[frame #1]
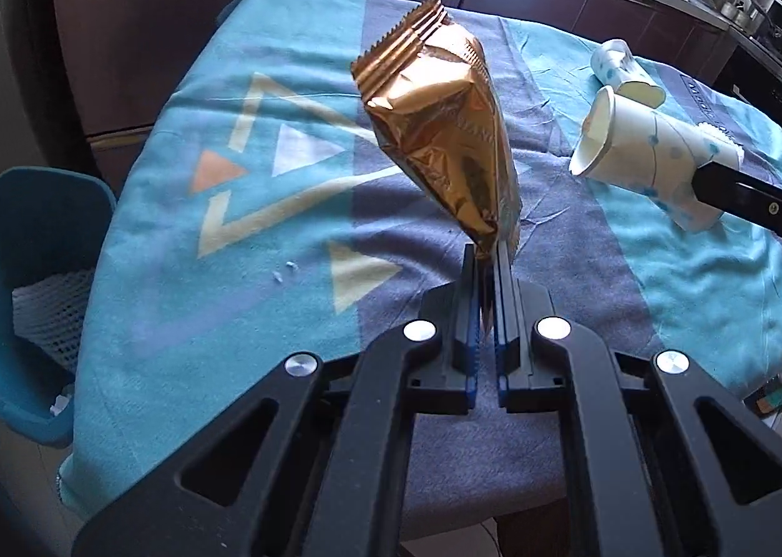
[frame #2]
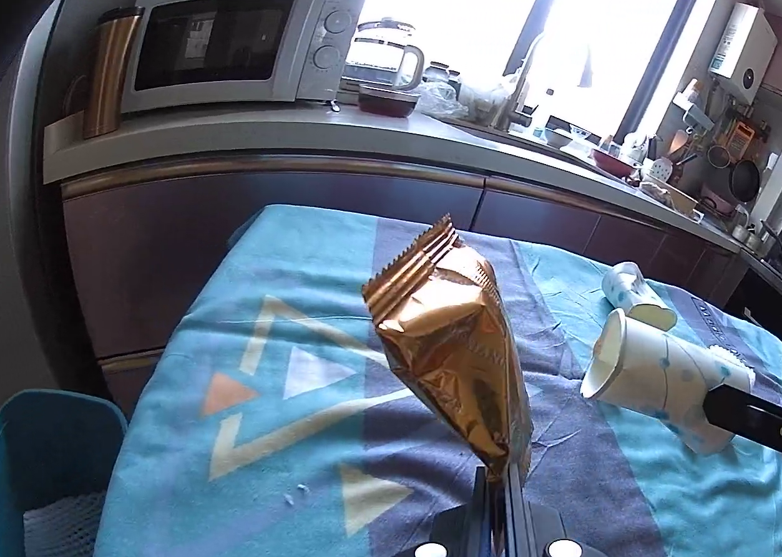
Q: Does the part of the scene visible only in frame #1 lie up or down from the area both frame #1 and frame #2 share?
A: Down.
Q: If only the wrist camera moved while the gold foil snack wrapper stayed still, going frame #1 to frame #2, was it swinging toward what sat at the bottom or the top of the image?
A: The top.
